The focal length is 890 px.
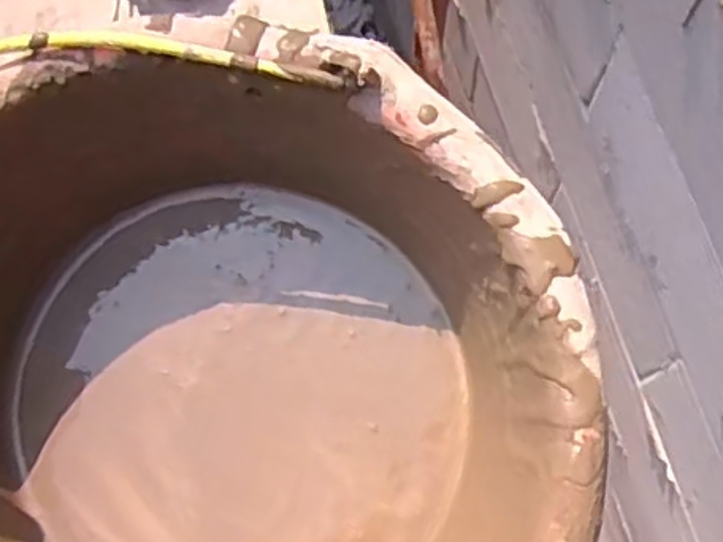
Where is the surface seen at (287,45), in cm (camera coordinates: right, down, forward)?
(-2.8, -8.6, 34.1)

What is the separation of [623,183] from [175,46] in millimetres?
666

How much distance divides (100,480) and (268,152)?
16.4cm

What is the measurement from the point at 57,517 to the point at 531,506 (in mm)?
211

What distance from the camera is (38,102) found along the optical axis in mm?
347

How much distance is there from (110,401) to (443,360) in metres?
0.152

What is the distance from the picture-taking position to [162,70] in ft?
1.141

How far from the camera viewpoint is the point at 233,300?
1.392 ft

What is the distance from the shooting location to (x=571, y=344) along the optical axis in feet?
1.061

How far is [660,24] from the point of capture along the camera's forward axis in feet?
2.321

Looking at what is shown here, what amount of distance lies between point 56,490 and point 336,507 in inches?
4.91

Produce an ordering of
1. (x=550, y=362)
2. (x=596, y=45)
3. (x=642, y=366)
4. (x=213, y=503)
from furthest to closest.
(x=642, y=366)
(x=596, y=45)
(x=213, y=503)
(x=550, y=362)

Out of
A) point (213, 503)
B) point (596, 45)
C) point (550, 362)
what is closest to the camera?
point (550, 362)

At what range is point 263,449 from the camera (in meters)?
0.407

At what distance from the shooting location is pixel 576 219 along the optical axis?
113.8 centimetres

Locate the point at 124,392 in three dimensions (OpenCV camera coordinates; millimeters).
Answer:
(-107, 55, 417)

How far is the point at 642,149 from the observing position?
829 mm

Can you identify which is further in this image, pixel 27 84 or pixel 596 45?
pixel 596 45

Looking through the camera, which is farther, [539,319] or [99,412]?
[99,412]

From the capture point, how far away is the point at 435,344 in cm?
41.3

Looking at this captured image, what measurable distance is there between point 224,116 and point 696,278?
56.7cm

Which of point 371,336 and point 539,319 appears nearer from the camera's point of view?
point 539,319

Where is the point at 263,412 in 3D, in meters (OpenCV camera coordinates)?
(-0.044, 0.064, 0.410)
